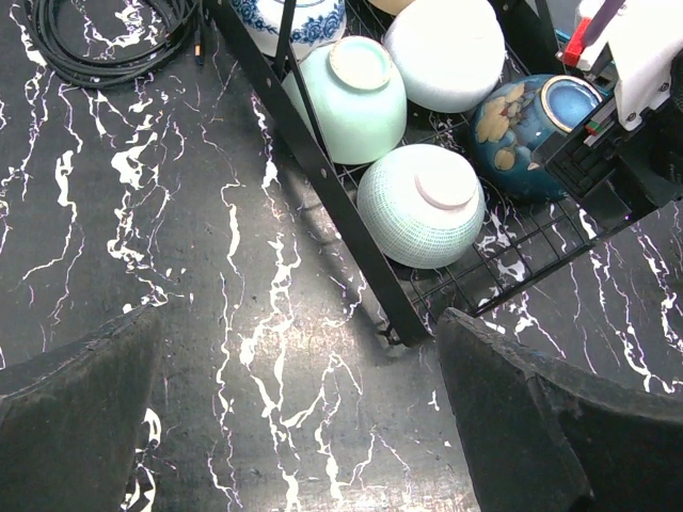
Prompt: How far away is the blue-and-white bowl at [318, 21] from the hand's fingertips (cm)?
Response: approx. 35.6 cm

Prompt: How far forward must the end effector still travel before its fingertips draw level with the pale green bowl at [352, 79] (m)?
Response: approx. 0.271 m

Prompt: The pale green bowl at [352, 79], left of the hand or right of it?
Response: right

